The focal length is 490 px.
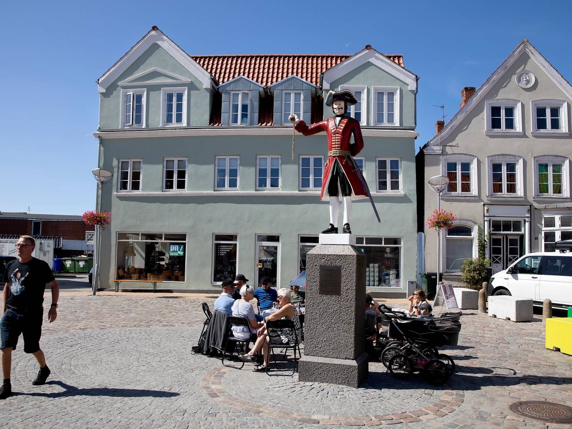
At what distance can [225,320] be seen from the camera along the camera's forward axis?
8.03 metres

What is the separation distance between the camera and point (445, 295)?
14.5m

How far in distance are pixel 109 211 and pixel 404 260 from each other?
42.4 feet

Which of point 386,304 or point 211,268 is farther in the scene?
point 211,268

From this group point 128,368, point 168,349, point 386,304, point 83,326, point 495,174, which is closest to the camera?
point 128,368

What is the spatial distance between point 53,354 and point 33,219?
45655mm

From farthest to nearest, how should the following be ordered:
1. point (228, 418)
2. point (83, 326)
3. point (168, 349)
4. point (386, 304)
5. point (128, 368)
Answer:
point (386, 304)
point (83, 326)
point (168, 349)
point (128, 368)
point (228, 418)

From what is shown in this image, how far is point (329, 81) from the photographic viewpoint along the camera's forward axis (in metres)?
20.9

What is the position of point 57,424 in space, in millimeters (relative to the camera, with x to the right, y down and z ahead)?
(-2412, 2219, 5133)

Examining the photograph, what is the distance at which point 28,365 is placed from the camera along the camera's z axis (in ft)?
24.5

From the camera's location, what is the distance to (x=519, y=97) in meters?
21.0

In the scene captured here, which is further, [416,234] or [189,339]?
[416,234]

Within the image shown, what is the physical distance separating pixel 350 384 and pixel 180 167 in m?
16.2

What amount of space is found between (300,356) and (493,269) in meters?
15.6

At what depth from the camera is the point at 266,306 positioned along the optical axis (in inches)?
417

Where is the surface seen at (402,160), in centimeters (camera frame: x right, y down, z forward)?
(486, -227, 2033)

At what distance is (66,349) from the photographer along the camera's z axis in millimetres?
8789

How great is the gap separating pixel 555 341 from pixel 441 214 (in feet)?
29.8

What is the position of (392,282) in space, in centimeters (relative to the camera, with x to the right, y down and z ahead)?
(441, 283, 2017)

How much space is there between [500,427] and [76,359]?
6418 mm

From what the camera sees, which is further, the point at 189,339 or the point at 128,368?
the point at 189,339

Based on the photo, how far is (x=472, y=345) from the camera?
9984 millimetres

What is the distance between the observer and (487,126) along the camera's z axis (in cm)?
2095
